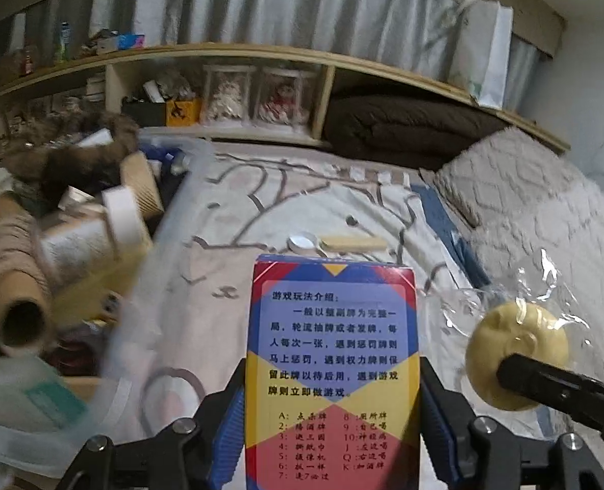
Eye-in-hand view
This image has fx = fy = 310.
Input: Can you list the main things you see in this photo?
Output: I see a colourful card box with Chinese text, a clear plastic bin full of rolls and other items, a round yellow item in clear wrapping, a patterned bedspread, pillows, a shelf and curtains.
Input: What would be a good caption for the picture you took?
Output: A colourful box printed with Chinese game rules is seen up close between black gripper jaws, with a bed and a cluttered bin behind it.
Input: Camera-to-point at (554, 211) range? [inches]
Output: 19.9 inches
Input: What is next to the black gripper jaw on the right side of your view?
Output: A round, yellowish item in clear plastic wrapping is next to it.
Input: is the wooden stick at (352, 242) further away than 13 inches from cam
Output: Yep
